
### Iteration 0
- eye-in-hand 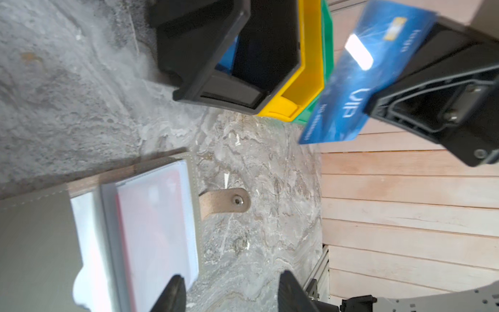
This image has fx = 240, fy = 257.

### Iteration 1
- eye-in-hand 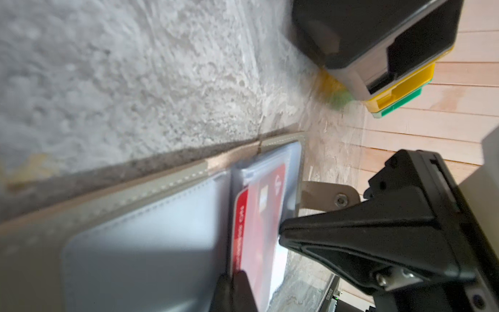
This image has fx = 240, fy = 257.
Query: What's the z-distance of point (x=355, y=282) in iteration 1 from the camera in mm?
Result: approximately 165 mm
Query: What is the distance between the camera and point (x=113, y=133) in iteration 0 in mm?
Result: approximately 144 mm
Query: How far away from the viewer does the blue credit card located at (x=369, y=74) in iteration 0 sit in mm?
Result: approximately 150 mm
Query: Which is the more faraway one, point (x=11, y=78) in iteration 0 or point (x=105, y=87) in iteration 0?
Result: point (x=105, y=87) in iteration 0
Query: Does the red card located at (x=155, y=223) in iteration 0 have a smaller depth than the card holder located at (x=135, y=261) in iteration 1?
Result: no
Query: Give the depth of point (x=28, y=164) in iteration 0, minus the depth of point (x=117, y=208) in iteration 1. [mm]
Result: 49 mm
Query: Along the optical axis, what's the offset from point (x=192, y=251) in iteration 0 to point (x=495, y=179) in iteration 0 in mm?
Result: approximately 461 mm
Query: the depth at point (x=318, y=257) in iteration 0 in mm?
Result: approximately 690 mm
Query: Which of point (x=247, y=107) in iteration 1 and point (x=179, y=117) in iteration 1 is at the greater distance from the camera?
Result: point (x=247, y=107) in iteration 1
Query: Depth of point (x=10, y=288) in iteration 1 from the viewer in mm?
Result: approximately 41 mm
